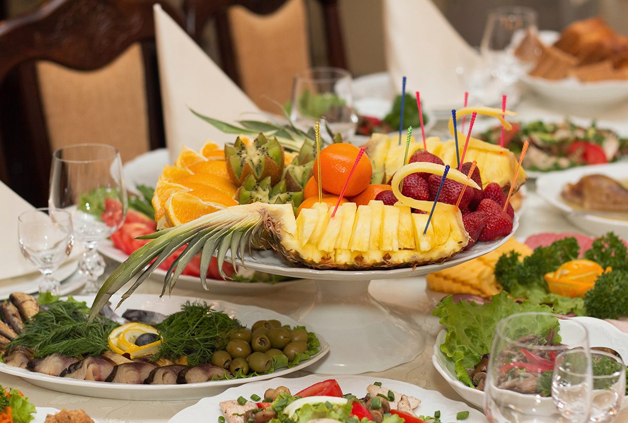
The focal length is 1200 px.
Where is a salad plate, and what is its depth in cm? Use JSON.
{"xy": [346, 387], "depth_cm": 101.0}
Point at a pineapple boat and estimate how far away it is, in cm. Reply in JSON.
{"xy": [305, 227], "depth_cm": 98.6}
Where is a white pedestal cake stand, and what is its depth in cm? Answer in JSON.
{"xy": [360, 312], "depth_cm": 110.7}
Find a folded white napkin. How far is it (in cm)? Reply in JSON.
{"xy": [192, 90], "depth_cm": 144.4}
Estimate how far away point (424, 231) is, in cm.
98.9
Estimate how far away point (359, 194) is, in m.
1.068
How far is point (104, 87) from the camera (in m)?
1.705
